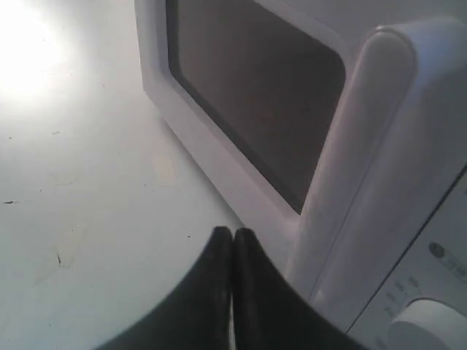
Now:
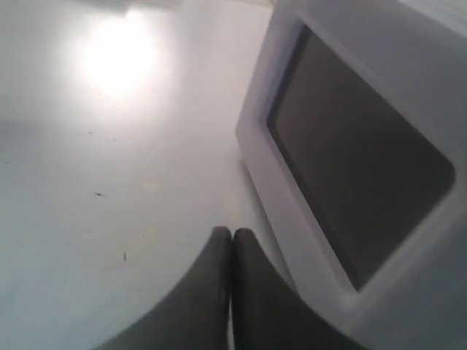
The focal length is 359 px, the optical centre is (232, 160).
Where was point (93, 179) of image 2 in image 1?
out of view
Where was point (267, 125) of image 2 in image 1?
[171, 74]
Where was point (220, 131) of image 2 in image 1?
[130, 94]
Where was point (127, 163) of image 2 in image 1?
[33, 160]
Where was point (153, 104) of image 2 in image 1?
[46, 86]
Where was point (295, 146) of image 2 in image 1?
[204, 87]
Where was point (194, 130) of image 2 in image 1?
[101, 101]
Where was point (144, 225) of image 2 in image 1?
[71, 220]
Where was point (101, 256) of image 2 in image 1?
[32, 268]
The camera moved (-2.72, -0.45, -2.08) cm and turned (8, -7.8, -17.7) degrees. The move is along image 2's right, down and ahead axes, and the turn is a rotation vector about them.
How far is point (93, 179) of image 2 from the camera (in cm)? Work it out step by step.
Match in image 1: out of view, so can't triangulate
Estimated depth ≈ 36.8 cm
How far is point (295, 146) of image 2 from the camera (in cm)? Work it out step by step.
Match in image 1: (204, 87)
Lens distortion: small
Without the rotation = (204, 87) rotated by (-8, 7.8, 17.7) degrees = (268, 140)
Disparity in x = 268 - 295 = -27 px
Pixels from centre = 268 - 232 = 36 px
Depth = (focal length × move right - pixels from centre × move ahead) / disparity = (359 × (-2.72) - 36 × (-2.08)) / (-27) = (-976.48 - (-74.88)) / (-27) = -901.6 / (-27) = 33.4 cm
